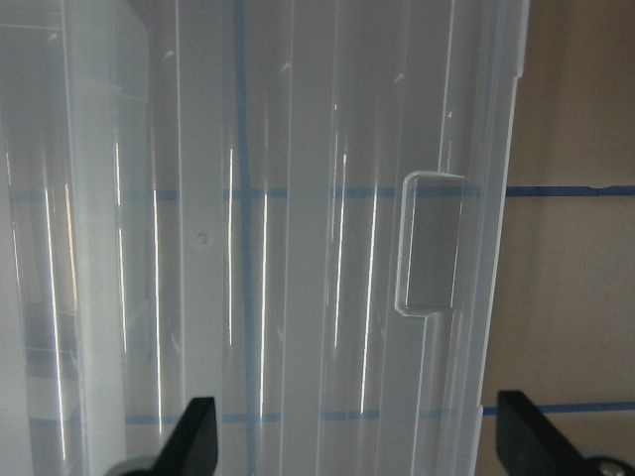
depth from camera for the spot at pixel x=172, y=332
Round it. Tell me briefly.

About 47 centimeters.

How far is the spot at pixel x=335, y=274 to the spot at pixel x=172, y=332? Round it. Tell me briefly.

Somewhere around 18 centimeters.

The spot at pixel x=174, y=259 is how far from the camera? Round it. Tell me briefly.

Roughly 45 centimeters from the viewpoint.

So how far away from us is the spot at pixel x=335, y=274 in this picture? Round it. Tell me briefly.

Somewhere near 46 centimeters.

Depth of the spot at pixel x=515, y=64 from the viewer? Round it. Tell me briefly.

The camera is 24 centimeters from the spot at pixel x=515, y=64.

